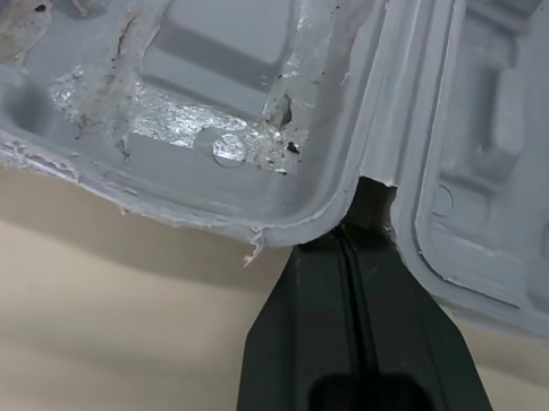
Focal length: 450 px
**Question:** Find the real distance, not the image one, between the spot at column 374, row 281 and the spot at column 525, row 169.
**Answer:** Approximately 7.6 cm.

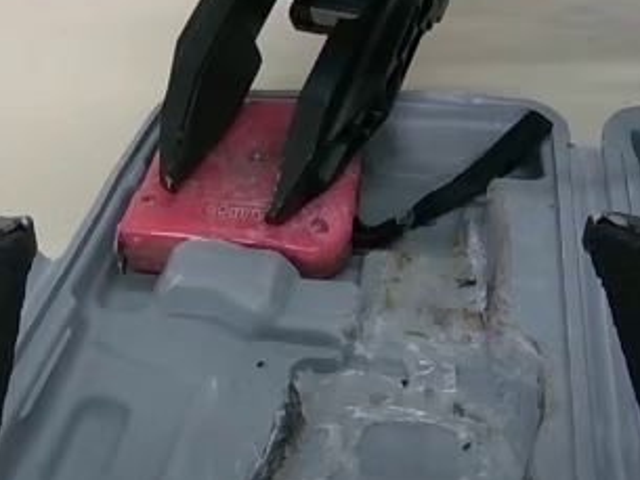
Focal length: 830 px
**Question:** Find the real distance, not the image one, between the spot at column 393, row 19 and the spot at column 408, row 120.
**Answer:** Approximately 3.4 cm.

